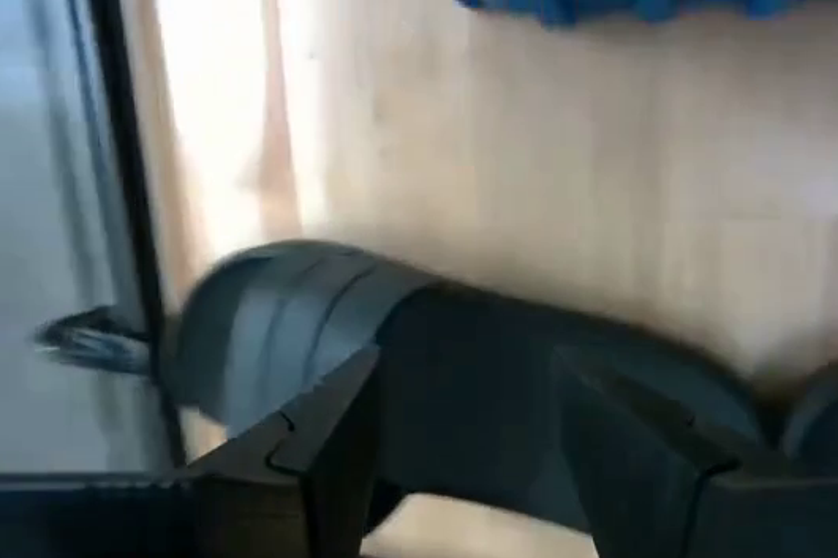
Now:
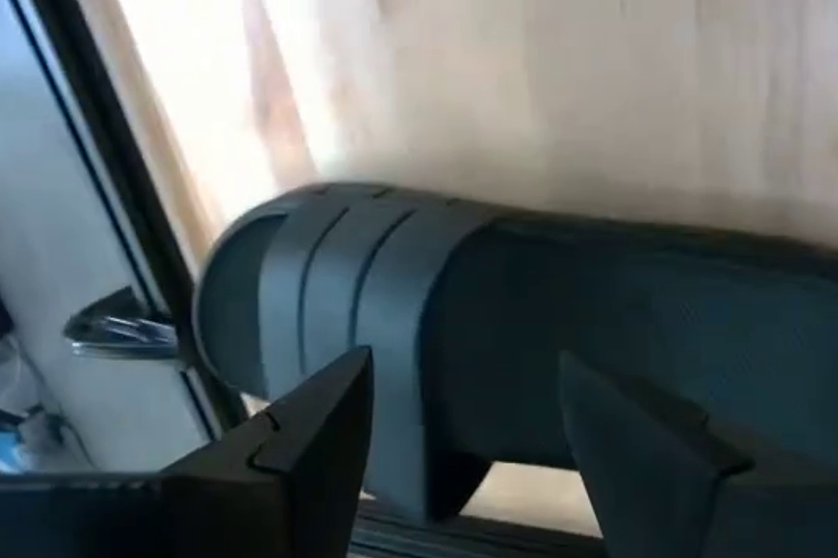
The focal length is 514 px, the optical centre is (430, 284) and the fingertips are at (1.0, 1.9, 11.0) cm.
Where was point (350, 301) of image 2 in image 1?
[314, 330]
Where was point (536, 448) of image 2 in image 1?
[457, 482]
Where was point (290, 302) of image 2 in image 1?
[261, 330]
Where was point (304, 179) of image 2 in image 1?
[289, 234]
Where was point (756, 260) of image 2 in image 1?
[621, 338]
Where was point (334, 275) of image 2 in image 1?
[304, 308]
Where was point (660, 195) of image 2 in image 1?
[558, 283]
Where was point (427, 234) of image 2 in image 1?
[383, 287]
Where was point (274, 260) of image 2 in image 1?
[256, 293]
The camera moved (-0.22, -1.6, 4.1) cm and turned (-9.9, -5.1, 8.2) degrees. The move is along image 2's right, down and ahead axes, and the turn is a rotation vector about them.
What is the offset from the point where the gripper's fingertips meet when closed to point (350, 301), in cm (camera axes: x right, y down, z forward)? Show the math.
Match in image 1: (314, 330)
Lens distortion: small
Corrected for the turn = (314, 330) rotated by (9.9, 5.1, -8.2) degrees = (363, 254)
Disparity in y = 254 - 301 = -47 px
Pixels from centre = 254 - 284 = -30 px
Depth = (focal length * move down - pixels from centre * move ahead) / disparity = (514 * (-1.6) - (-30) * 4.1) / (-47) = (-822.4 - (-123)) / (-47) = -699.4 / (-47) = 14.9 cm
Right of the camera = (x - centre x) * depth / focal length = (350 - 430) * 14.9 / 514 = -2.3 cm
Down from the camera = (y - centre y) * depth / focal length = (301 - 284) * 14.9 / 514 = 0.5 cm
From the fingertips = (right, down, depth) - fingertips = (-2.3, 0.5, 14.9) - (1.0, 1.9, 11.0) = (-3.3, -1.4, 3.9) cm
Between the fingers? no
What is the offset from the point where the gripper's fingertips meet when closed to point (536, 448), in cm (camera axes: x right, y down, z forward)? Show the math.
Match in image 1: (457, 482)
Lens distortion: small
Corrected for the turn = (457, 482) rotated by (9.9, 5.1, -8.2) degrees = (522, 378)
Disparity in y = 378 - 448 = -70 px
Pixels from centre = 378 - 284 = 94 px
Depth = (focal length * move down - pixels from centre * move ahead) / disparity = (514 * (-1.6) - 94 * 4.1) / (-70) = (-822.4 - 385.4) / (-70) = -1207.8 / (-70) = 17.3 cm
Right of the camera = (x - centre x) * depth / focal length = (536 - 430) * 17.3 / 514 = 3.6 cm
Down from the camera = (y - centre y) * depth / focal length = (448 - 284) * 17.3 / 514 = 5.5 cm
From the fingertips = (right, down, depth) - fingertips = (3.6, 5.5, 17.3) - (1.0, 1.9, 11.0) = (2.6, 3.6, 6.3) cm
Between the fingers? no
